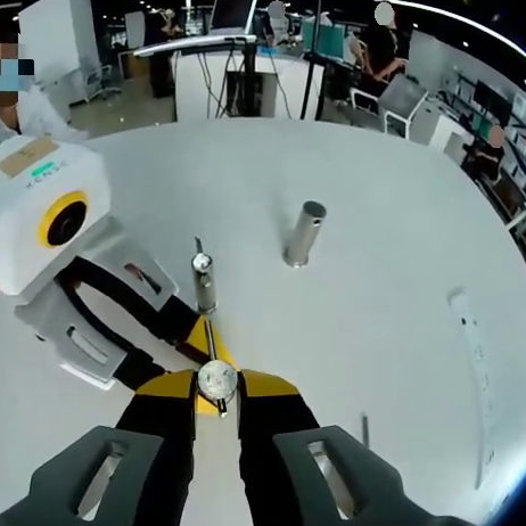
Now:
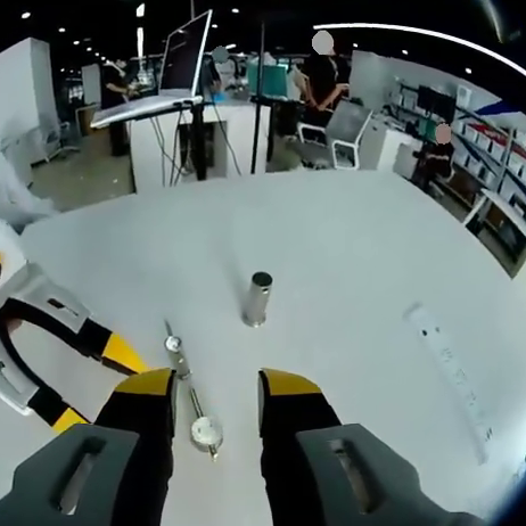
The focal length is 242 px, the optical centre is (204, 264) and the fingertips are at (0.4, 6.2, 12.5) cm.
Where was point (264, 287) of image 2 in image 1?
[316, 218]
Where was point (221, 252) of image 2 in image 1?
[266, 184]
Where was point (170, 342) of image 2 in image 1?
[198, 260]
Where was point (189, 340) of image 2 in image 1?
[219, 269]
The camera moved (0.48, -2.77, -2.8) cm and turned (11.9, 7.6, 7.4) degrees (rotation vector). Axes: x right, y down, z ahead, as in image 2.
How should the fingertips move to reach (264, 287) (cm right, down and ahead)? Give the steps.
Match in image 1: (316, 218)
Lens distortion: too large to triangulate
Estimated depth ≈ 21.0 cm
Right of the camera = (x - centre x) · depth / focal length = (264 - 204) · 21.0 / 242 = 5.2 cm
Down from the camera = (y - centre y) · depth / focal length = (287 - 264) · 21.0 / 242 = 2.0 cm
Offset = (right, down, depth) - fingertips = (5.2, 2.0, 21.0) - (0.4, 6.2, 12.5) = (4.8, -4.2, 8.5) cm
If I closed now, would that point be between the fingertips? no
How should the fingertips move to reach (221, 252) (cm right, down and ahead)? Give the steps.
Match in image 1: (266, 184)
Lens distortion: too large to triangulate
Estimated depth ≈ 34.1 cm
Right of the camera = (x - centre x) · depth / focal length = (221 - 204) · 34.1 / 242 = 2.4 cm
Down from the camera = (y - centre y) · depth / focal length = (252 - 264) · 34.1 / 242 = -1.7 cm
Offset = (right, down, depth) - fingertips = (2.4, -1.7, 34.1) - (0.4, 6.2, 12.5) = (2.0, -7.9, 21.6) cm
If I closed now, would that point be between the fingertips? no
